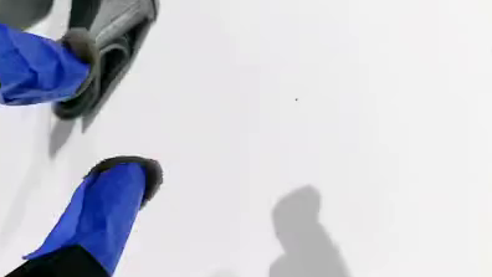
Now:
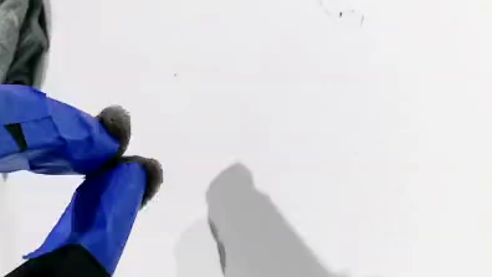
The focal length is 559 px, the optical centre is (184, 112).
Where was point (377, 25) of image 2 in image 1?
out of view
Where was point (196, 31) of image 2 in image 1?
[335, 64]
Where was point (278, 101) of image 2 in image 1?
[427, 166]
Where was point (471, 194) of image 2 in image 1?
out of view
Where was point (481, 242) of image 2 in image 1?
out of view
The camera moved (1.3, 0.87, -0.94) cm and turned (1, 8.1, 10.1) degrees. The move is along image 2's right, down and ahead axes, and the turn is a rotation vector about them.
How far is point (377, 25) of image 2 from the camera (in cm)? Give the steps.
Same point in image 1: out of view, so can't triangulate
Depth ≈ 11.5 cm
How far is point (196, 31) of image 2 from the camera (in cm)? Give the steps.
Same point in image 1: (335, 64)
Lens distortion: small
Without the rotation = (335, 64) rotated by (-1, -8.1, -10.1) degrees = (244, 57)
Shift in x = 244 − 196 = 48 px
Pixels from centre = 244 − 184 = 60 px
Depth = (focal length × move right − pixels from centre × move ahead) ÷ shift = (559 × 1.3 − 60 × (-0.94)) ÷ 48 = (726.7 − (-56.4)) ÷ 48 = 783.1 ÷ 48 = 16.3 cm
